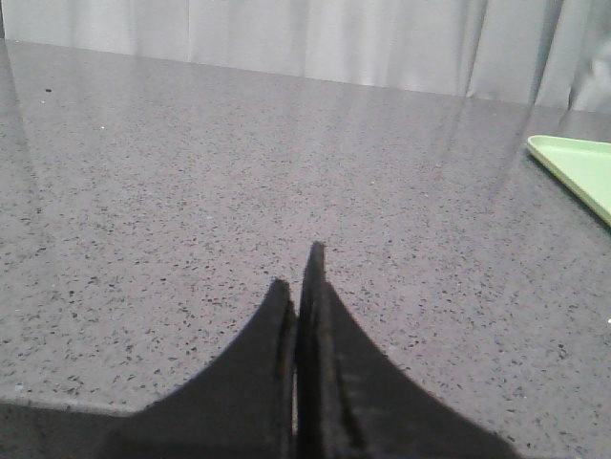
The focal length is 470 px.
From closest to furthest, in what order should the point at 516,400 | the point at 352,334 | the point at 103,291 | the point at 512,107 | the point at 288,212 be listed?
1. the point at 352,334
2. the point at 516,400
3. the point at 103,291
4. the point at 288,212
5. the point at 512,107

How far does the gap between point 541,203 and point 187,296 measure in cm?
30.3

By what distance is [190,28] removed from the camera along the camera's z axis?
0.73 metres

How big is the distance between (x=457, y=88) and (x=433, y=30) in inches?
3.95

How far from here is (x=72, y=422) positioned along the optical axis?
171mm

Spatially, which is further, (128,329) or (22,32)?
(22,32)

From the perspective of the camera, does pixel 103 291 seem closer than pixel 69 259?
Yes

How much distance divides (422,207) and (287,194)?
0.341ft

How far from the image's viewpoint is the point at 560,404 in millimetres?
197

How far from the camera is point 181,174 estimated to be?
0.37 meters

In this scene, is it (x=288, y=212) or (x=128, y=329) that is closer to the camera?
(x=128, y=329)

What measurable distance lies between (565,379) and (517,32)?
0.64m

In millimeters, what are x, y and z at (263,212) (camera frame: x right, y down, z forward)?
(-29, 3, 323)

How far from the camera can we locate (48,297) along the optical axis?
223mm

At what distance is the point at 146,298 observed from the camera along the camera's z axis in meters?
0.23

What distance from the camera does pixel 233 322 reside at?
220 mm

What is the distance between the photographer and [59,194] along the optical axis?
31.5 cm

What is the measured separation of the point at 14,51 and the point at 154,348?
2.208ft

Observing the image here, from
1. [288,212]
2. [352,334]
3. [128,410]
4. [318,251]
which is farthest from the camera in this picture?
[288,212]

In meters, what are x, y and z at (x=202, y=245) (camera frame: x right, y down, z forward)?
(-0.061, 0.022, 0.277)

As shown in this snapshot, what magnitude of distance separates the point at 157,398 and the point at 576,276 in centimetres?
25.2

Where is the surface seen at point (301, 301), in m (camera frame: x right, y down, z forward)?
(-0.001, 0.024, 0.119)

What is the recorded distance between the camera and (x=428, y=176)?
42.0 centimetres
